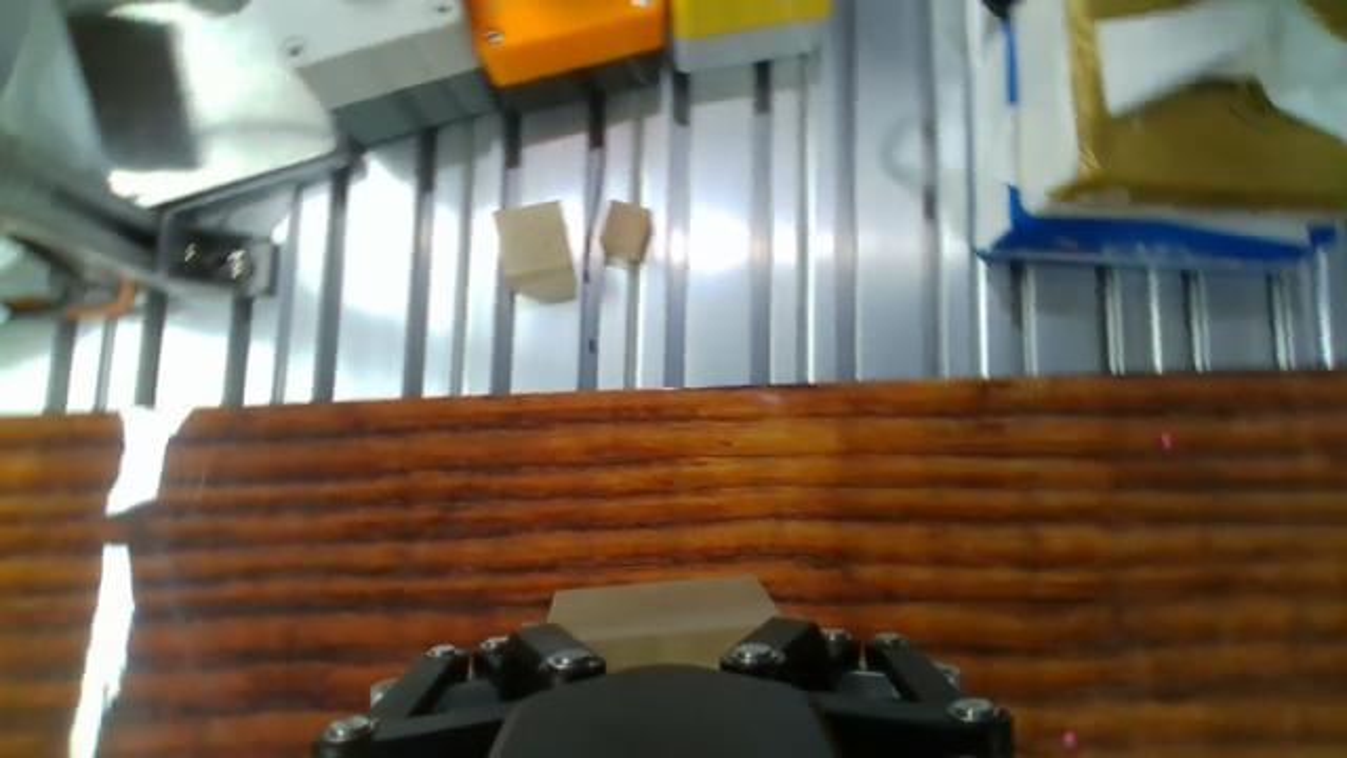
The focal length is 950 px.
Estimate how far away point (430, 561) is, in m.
0.423
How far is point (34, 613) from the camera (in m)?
0.418
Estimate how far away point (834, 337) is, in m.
0.441
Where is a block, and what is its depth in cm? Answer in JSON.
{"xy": [531, 228], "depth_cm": 41.7}
